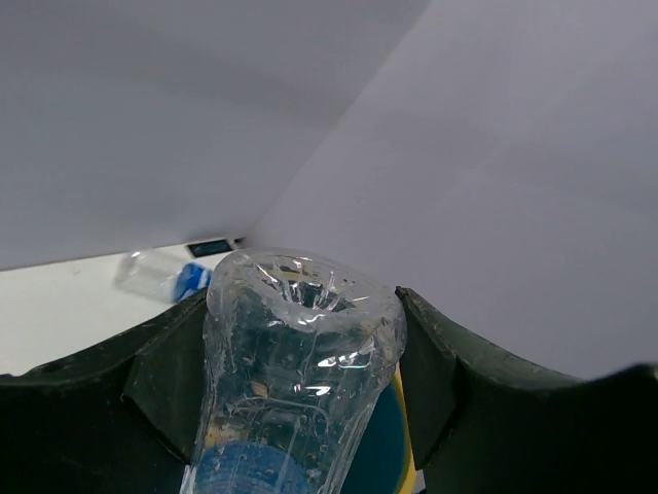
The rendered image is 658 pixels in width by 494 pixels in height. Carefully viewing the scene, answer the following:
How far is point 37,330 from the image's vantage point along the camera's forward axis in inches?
19.76

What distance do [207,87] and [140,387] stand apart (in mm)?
491

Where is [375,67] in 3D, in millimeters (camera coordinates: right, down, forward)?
(95, -320, 701)

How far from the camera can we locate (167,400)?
0.096m

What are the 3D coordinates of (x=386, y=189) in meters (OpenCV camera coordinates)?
(0.117, -0.110, 0.727)

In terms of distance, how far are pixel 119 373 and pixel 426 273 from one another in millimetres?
672

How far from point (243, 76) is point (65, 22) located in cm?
22.0

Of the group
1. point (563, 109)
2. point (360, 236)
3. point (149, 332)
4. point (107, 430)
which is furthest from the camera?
point (360, 236)

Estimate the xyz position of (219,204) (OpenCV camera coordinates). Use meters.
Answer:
(-0.186, -0.085, 0.740)

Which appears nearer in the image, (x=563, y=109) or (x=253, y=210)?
(x=563, y=109)

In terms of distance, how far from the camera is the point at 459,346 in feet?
0.290

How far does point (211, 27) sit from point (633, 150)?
552 millimetres

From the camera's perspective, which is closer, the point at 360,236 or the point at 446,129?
the point at 446,129

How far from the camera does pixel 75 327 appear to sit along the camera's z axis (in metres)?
0.534

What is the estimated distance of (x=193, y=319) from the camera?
11.4 centimetres

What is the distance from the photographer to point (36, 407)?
0.174 feet

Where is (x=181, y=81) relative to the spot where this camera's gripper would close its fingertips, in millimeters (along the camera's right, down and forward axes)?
(-159, -215, 321)

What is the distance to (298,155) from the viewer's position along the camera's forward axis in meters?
0.779

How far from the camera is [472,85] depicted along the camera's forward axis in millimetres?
626

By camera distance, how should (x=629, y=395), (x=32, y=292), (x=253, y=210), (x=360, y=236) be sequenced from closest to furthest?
(x=629, y=395) < (x=32, y=292) < (x=360, y=236) < (x=253, y=210)

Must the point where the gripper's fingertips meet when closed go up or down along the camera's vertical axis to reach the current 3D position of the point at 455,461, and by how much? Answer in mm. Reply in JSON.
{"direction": "down", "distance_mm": 24}

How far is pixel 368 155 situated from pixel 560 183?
31.4 centimetres

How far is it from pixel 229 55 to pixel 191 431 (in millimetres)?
473

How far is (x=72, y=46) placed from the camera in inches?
14.25

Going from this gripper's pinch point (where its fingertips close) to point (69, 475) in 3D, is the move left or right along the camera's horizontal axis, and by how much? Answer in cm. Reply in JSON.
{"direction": "left", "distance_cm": 3.6}

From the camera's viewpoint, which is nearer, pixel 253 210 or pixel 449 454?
pixel 449 454

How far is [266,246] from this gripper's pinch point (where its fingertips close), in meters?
0.753
